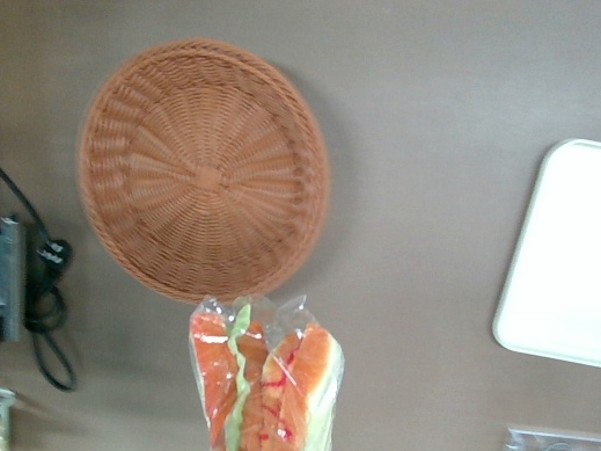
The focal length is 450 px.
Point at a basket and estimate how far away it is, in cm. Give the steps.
Pixel: (205, 174)
Endpoints: (79, 175), (327, 165)
Span in pixels = sqrt((327 - 79)^2 + (175 - 165)^2) = 248 px
Actual span ≈ 29.0 cm
Distance from the camera = focal length * actual span / span in pixels = 450 * 29.0 / 248 = 52.6 cm
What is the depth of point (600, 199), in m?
0.52
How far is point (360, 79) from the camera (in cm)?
51.4
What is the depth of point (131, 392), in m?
0.65
